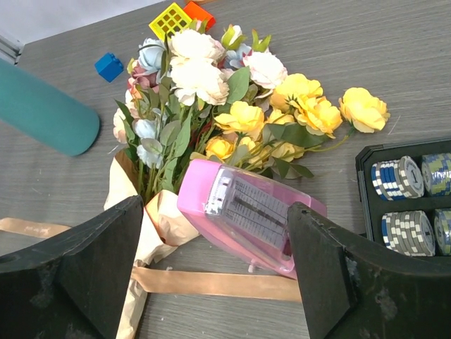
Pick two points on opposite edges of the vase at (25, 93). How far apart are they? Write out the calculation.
True span ≈ 8.3 cm
Opposite edges: (9, 124), (35, 77)
Apparent span = √((35 - 9)² + (124 - 77)²) = 54 px
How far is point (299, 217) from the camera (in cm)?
12.6
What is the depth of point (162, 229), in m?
0.356
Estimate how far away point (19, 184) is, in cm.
62.0
